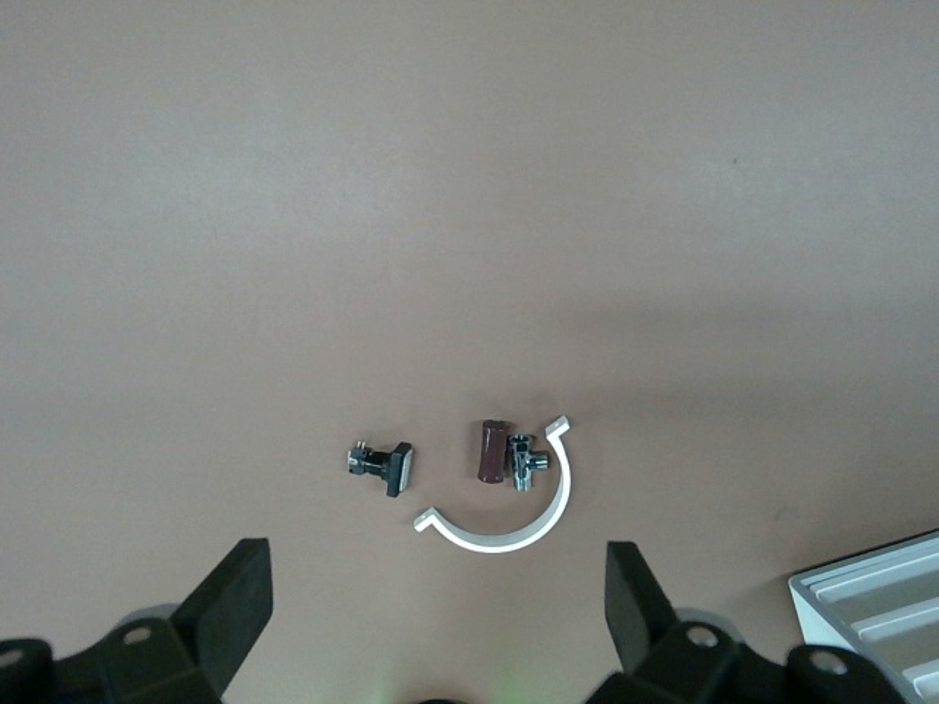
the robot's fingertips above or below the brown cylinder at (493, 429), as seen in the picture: below
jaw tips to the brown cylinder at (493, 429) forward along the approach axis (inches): 16.3
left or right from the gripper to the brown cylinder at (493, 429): right
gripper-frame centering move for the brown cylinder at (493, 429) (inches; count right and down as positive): [1.2, 1.8]
